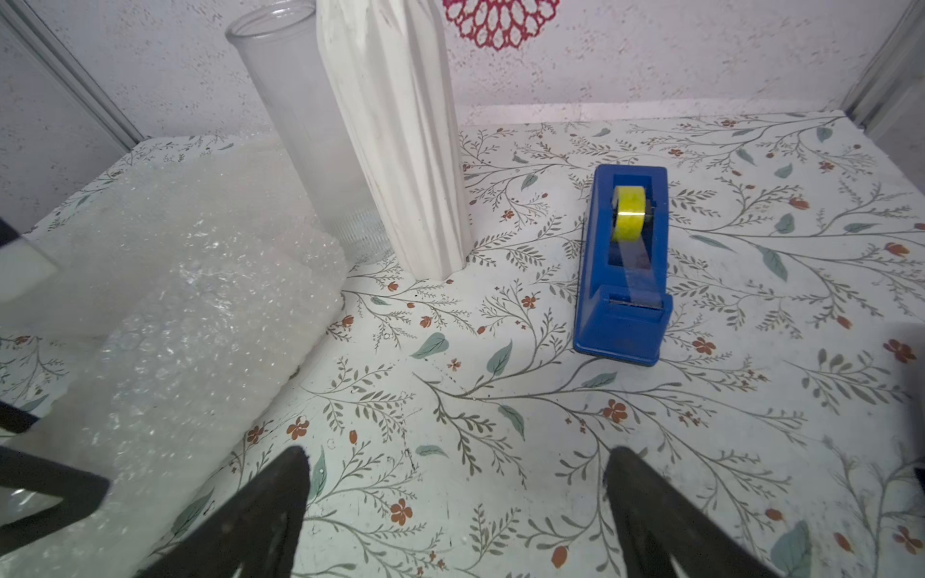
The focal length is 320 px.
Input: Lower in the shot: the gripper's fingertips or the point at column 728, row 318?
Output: The gripper's fingertips are lower in the shot.
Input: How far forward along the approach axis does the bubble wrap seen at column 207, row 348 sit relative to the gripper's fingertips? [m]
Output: It's 0.106 metres.
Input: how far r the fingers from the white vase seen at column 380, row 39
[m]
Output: It's 0.197 metres.
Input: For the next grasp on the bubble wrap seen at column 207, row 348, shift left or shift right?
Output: For the bubble wrap seen at column 207, row 348, it's left.
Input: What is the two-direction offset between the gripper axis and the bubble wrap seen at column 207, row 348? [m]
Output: Shift 0.165 metres left and 0.041 metres down.
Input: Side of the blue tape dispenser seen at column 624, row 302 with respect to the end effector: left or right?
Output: Right, no doubt.
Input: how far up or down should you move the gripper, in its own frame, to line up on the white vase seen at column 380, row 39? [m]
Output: Move the gripper 0.120 metres up.
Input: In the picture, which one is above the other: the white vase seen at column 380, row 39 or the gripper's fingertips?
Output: In the picture, the white vase seen at column 380, row 39 is above the gripper's fingertips.
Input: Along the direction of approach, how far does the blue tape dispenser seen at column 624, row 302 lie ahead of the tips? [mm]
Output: 124 millimetres or so.
